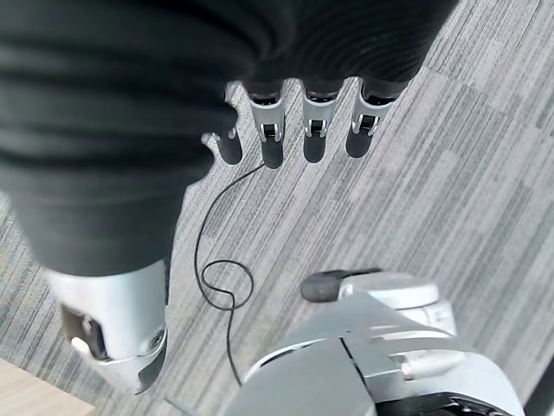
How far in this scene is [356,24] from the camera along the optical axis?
0.223 ft

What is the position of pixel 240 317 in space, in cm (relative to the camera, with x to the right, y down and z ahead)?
(-5.2, 22.4, 62.7)

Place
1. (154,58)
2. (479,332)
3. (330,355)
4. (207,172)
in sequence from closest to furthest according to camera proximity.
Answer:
(154,58)
(207,172)
(330,355)
(479,332)

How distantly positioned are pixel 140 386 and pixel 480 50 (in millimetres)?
831

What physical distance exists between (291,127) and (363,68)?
565 mm

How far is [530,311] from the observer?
0.560 m

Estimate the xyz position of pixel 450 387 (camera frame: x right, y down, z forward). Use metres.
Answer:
(0.107, 0.096, 0.155)

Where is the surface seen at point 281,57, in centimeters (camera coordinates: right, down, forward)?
(0.5, -4.7, 7.9)

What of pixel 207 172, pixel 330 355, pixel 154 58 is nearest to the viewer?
pixel 154 58

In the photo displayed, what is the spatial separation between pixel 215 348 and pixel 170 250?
62.7 cm

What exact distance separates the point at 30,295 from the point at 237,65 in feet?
2.830

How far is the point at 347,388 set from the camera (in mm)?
146

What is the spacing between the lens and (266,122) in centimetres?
16.0

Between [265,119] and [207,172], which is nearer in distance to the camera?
[207,172]

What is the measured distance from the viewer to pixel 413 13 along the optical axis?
68mm

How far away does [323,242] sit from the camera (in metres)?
0.610

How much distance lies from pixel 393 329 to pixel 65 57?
245 millimetres

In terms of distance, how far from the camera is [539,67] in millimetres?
573

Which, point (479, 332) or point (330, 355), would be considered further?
point (479, 332)

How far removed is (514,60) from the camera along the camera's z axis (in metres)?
0.580

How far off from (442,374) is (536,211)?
0.624 m

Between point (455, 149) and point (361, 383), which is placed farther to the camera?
point (455, 149)

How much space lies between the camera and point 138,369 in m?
0.090
